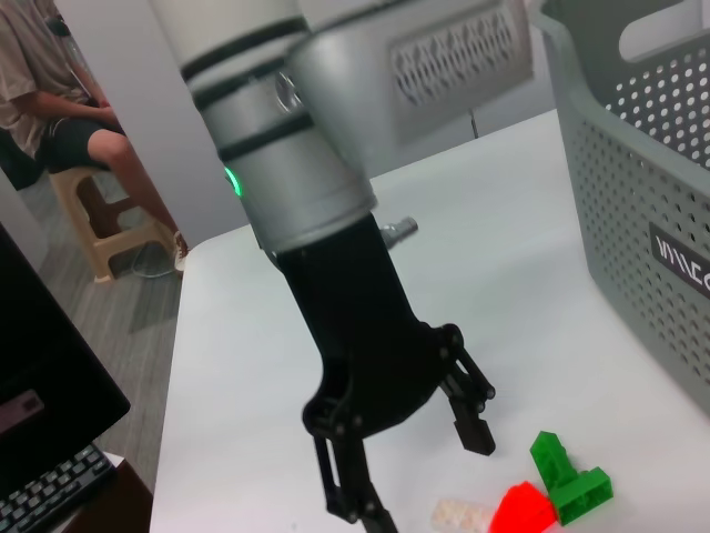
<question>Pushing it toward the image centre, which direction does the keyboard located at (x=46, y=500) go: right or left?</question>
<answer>Right</answer>
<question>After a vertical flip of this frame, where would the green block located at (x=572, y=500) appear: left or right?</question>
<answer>Right</answer>
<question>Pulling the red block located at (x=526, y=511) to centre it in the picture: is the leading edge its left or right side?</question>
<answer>Left</answer>
